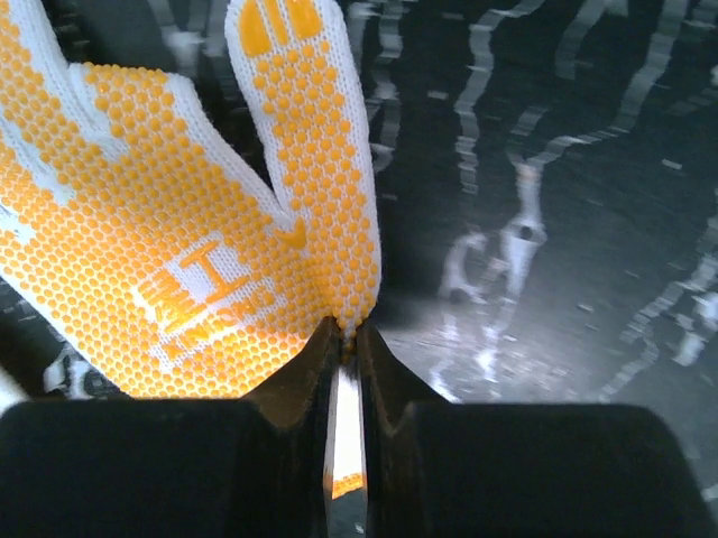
Q: Depth to the orange-dotted glove @ <168, 224>, please. Report lengths in inches. Roughly is fine.
A: 5
Q: How far does the camera sit from point <201, 160>? Report lengths in inches. Roughly is fine.
A: 5
Q: How much distance separates the camera from point <381, 116>? Report lengths in inches. Roughly is fine.
A: 5
